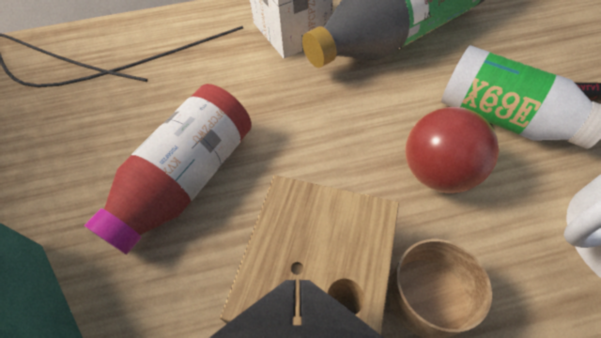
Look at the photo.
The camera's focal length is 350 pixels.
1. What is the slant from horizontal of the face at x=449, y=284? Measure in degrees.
0°
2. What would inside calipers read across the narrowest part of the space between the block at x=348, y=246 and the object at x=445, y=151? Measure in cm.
3.3 cm
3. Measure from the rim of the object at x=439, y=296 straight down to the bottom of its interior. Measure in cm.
2.9 cm
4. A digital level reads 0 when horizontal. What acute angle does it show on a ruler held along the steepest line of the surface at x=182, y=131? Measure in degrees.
12°
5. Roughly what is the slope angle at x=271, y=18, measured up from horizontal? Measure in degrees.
90°
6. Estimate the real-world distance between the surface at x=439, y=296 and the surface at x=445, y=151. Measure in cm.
8.5 cm
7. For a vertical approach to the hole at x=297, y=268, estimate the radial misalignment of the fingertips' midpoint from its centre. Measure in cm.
1.7 cm
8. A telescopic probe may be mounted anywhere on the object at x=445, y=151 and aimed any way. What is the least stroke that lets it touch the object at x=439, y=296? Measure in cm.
3.9 cm
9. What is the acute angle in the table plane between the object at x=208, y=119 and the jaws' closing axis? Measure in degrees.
60°
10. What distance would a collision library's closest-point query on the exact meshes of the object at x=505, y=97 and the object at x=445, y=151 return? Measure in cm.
2.6 cm
